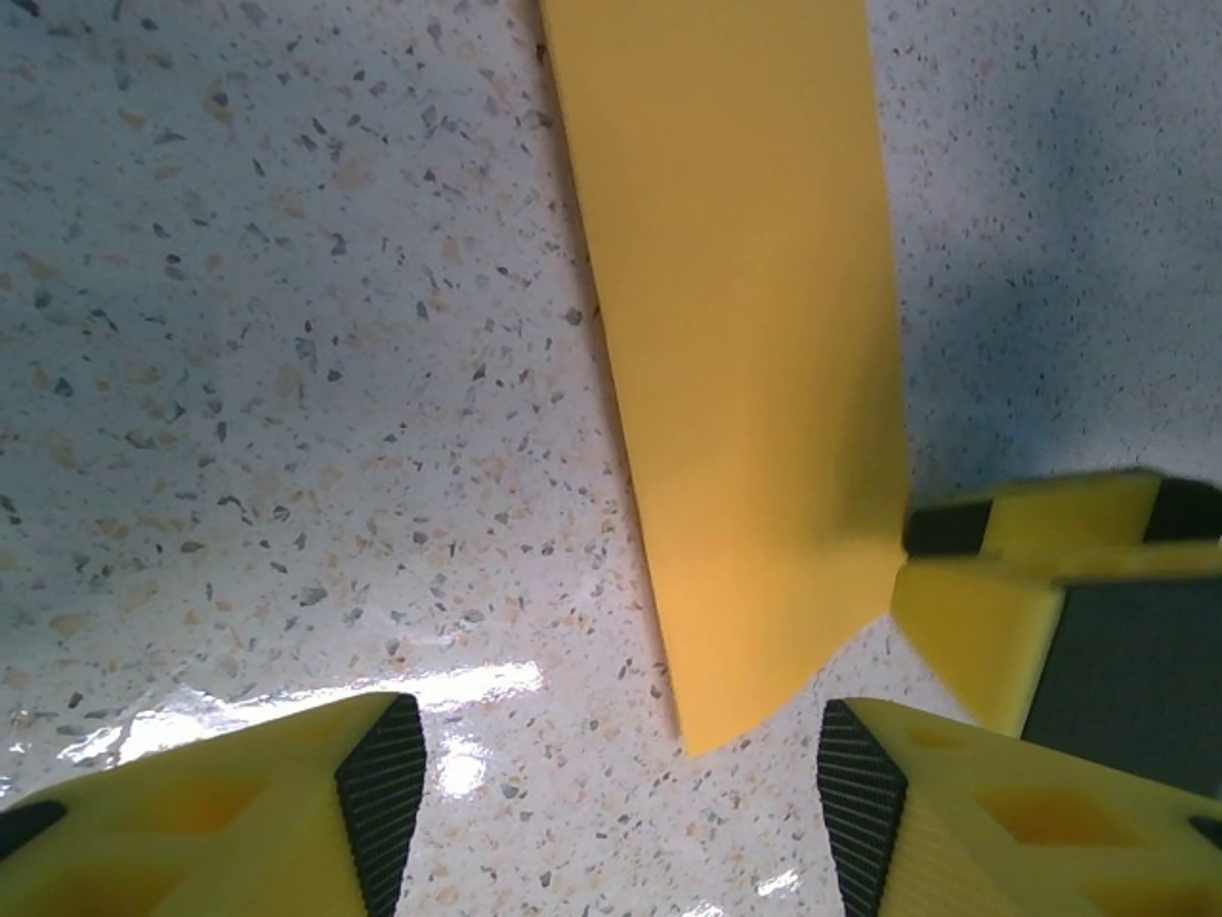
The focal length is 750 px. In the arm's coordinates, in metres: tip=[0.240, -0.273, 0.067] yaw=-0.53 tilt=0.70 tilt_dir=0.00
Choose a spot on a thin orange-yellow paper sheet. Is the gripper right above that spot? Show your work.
Thin orange-yellow paper sheet: at (722, 125)
Where the gripper would land: (443, 606)
Gap right in the picture ≈ 0.067 m
Gap up in the picture ≈ 0.096 m
Picture right, in the arm's axes = (cos(yaw), sin(yaw)) = (cos(-0.53), sin(-0.53)) = (0.863, -0.506)
Picture up, in the arm's axes = (-sin(yaw), cos(yaw)) = (0.506, 0.863)
Move = gap right · picture right + gap up · picture up = 0.067 · (0.863, -0.506) + 0.096 · (0.506, 0.863) = (0.106, 0.049) m
Target = tip + move = (0.240, -0.273) + (0.106, 0.049) = (0.346, -0.224) m
Length of the move = √(0.106² + 0.049²) = 0.117 m
Lined up (within 0.02 m)? 0.117 ≥ 0.02, so no
